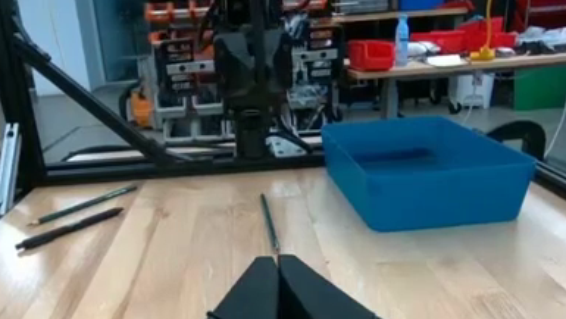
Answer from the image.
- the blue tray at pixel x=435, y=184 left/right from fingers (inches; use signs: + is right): 8.1
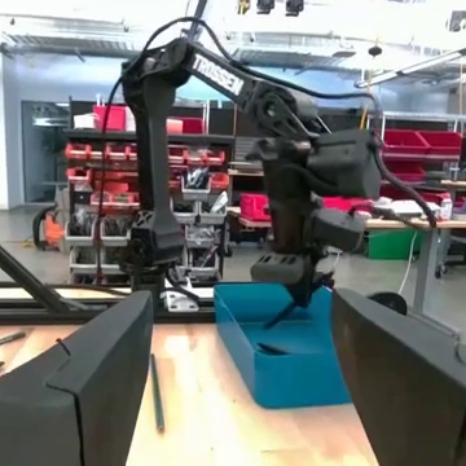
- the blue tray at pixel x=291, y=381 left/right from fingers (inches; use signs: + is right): 3.4
